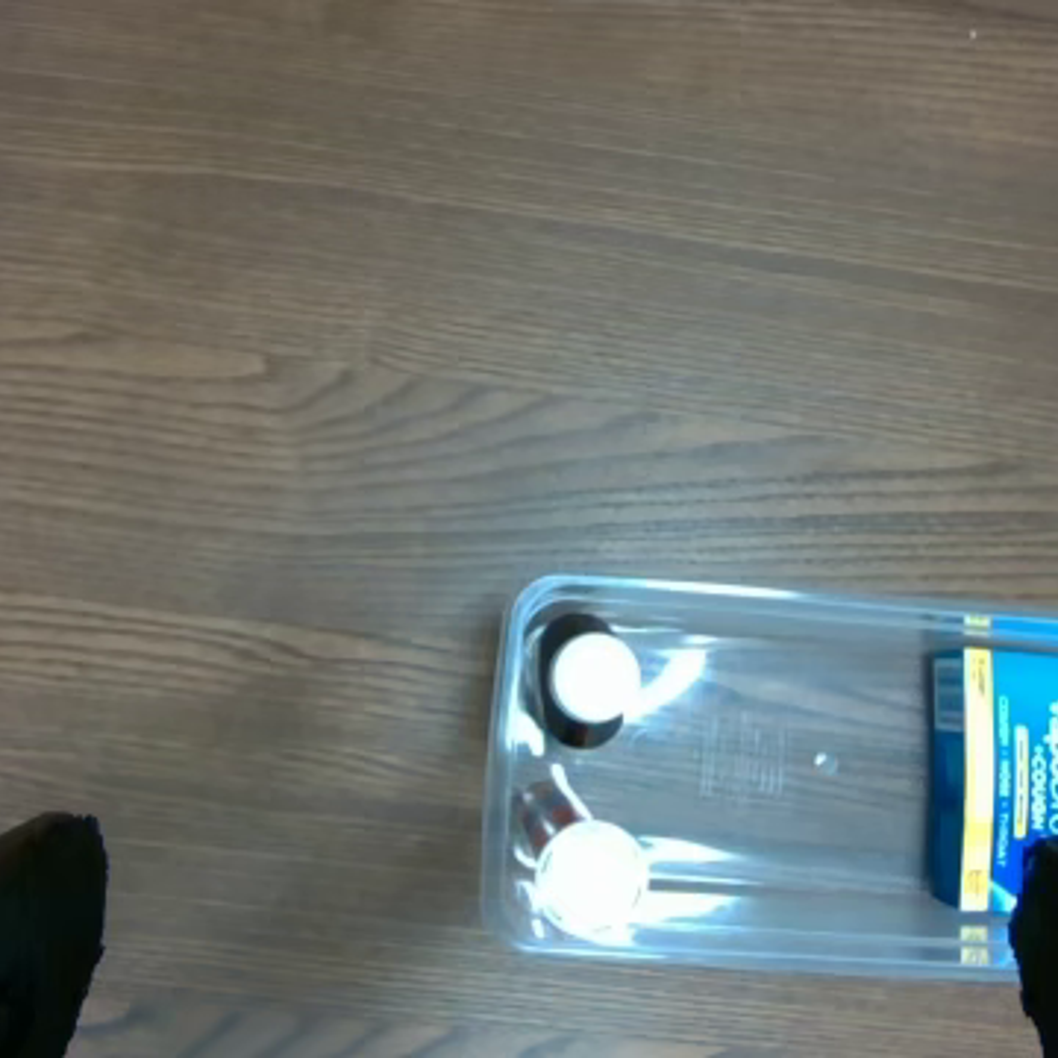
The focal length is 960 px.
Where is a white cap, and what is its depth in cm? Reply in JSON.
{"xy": [595, 662], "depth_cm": 32.1}
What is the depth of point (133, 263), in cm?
44.4
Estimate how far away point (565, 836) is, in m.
0.288
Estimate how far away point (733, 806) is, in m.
0.436
